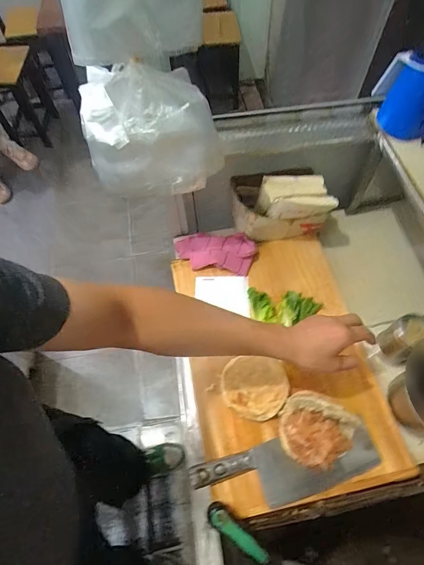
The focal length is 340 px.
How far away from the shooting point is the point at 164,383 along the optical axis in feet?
4.769

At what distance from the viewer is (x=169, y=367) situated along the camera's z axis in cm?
147.9

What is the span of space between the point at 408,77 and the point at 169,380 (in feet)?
4.217

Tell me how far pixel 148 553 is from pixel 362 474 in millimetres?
957

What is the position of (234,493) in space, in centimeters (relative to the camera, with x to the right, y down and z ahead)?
(3.5, 33.2, 53.3)

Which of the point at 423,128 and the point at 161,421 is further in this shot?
the point at 161,421

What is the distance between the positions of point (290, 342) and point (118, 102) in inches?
15.84

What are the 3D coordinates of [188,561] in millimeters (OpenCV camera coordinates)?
(-78, 932, 1137)

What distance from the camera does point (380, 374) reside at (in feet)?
2.102

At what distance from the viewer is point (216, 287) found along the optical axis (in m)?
0.724

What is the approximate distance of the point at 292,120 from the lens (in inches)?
25.68

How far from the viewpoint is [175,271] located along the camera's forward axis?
2.442 ft

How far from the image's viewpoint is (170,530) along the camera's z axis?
3.861ft

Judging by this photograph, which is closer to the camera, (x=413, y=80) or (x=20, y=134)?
(x=413, y=80)

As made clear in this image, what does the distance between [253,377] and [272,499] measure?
0.188m

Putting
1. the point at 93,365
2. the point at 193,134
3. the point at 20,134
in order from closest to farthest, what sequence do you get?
the point at 193,134, the point at 93,365, the point at 20,134

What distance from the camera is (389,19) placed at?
89.6 centimetres

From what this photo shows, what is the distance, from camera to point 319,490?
1.765 feet

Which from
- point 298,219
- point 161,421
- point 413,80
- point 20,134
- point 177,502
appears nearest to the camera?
point 413,80

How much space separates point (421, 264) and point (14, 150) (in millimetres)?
2036

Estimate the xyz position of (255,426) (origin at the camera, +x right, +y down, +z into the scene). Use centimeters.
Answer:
(7.5, 24.6, 57.6)

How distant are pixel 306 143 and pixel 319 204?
4.69 inches

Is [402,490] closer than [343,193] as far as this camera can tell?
Yes
